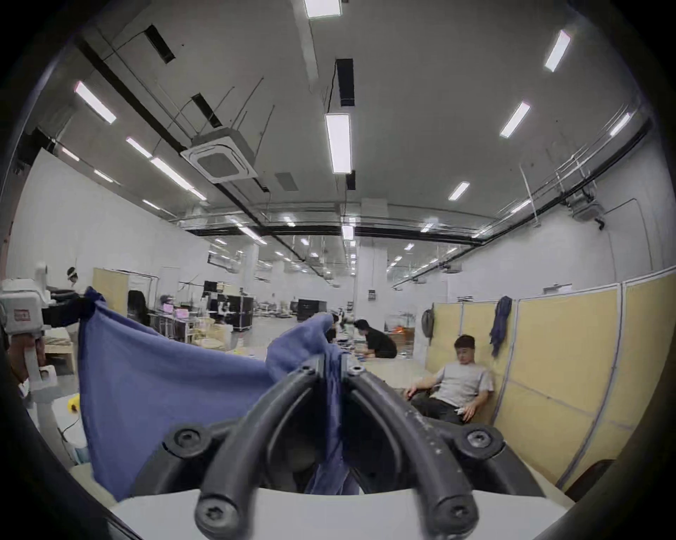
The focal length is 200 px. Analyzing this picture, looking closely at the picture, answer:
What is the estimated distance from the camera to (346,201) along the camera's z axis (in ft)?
22.48

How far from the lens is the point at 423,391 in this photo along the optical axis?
1.50 m

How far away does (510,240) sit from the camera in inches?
195.27

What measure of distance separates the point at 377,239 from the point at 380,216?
2.785 feet

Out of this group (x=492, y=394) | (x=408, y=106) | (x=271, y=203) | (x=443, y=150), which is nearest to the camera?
(x=492, y=394)

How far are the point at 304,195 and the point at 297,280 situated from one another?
334.3 centimetres

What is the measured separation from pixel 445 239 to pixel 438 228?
500 millimetres

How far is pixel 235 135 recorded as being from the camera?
7.140ft

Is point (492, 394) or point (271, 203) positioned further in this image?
point (271, 203)

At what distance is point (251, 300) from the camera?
6.94 m

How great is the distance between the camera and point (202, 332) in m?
2.78

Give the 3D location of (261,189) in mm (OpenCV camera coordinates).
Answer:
(-2843, -2989, 6617)

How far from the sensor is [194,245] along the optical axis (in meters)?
5.46

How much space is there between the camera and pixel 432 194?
6.15m

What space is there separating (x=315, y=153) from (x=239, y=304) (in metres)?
5.31

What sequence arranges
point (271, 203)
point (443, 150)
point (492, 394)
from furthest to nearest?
point (271, 203)
point (443, 150)
point (492, 394)

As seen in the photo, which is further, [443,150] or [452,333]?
[443,150]

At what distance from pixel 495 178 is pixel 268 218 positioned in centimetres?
778.1

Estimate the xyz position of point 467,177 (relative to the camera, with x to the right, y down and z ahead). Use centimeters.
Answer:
(395.6, -286.6, 488.1)

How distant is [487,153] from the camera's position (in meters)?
3.70

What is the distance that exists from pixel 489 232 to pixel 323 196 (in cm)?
646.3

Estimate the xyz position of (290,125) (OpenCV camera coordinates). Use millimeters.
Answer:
(-1128, -3436, 3829)
